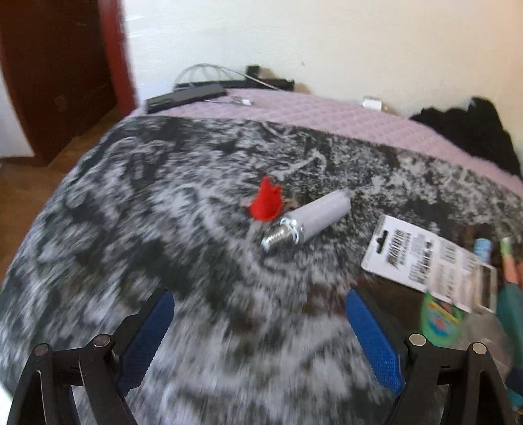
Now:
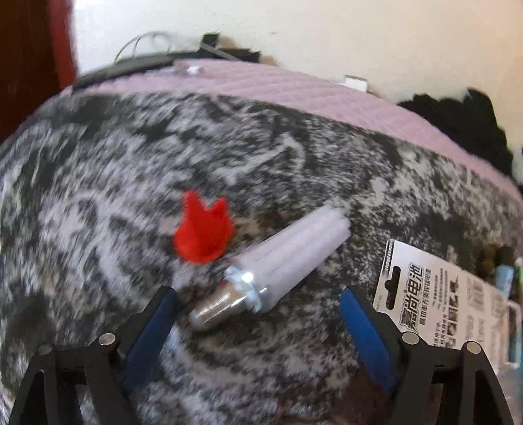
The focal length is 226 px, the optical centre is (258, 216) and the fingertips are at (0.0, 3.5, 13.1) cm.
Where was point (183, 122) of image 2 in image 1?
[246, 142]
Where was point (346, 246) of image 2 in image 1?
[351, 216]
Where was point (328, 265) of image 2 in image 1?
[338, 225]
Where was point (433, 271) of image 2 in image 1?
[412, 234]
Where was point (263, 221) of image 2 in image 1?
[300, 200]
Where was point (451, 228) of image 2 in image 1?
[436, 210]
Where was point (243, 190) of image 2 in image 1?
[288, 183]
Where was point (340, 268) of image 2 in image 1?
[346, 228]
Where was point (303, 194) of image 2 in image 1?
[324, 186]
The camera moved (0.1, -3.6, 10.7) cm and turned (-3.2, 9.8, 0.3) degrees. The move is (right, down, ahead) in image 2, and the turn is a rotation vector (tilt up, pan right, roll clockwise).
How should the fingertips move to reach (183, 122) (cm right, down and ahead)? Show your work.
Same point in image 1: (246, 142)
Lens distortion: too large to triangulate
Depth: about 20.2 cm
Right of the camera: about -7.5 cm
Down from the camera: about -9.4 cm
From the fingertips = (right, down, depth) - fingertips = (-7.5, -9.4, 20.2) - (0.0, 3.5, 13.1) = (-7.5, -12.9, 7.1) cm
Between the fingers? no
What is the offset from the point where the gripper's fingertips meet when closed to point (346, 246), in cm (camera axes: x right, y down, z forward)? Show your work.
Same point in image 1: (351, 216)
Lens distortion: small
With the camera's turn undone = (351, 216) rotated by (3.2, -9.8, -0.3) degrees = (308, 203)
Shift in y = 203 - 246 = -43 px
Pixels from centre = 203 - 216 = -13 px
Depth = (focal length * move down - pixels from centre * move ahead) / shift = (226 * (-3.6) - (-13) * 10.7) / (-43) = (-813.6 - (-139.1)) / (-43) = -674.5 / (-43) = 15.7 cm
Right of the camera: about 6.5 cm
Down from the camera: about 2.2 cm
From the fingertips = (right, down, depth) - fingertips = (6.5, 2.2, 15.7) - (0.0, 3.5, 13.1) = (6.5, -1.3, 2.6) cm
Between the fingers? no
